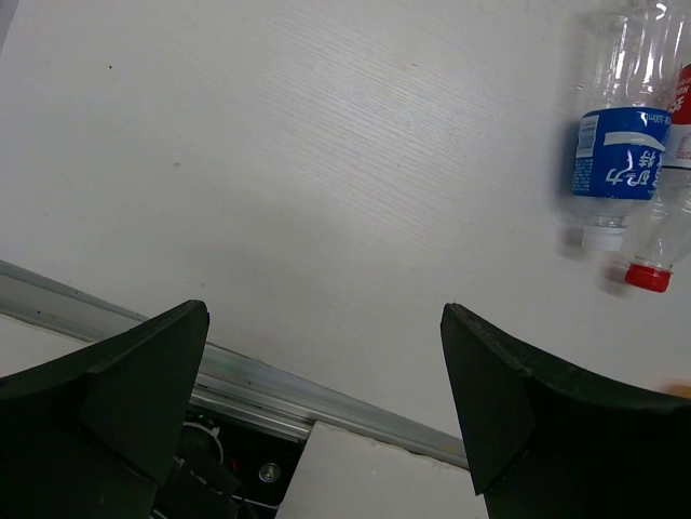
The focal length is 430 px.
**Question:** Could the gripper sweep through the whole left half of the photo and hit the bottle at [627, 94]?
A: no
B: yes
**Answer:** A

**Question:** Which half of the photo, right or left, would you crop off to keep the bottle at [627, 94]?
A: right
B: left
**Answer:** B

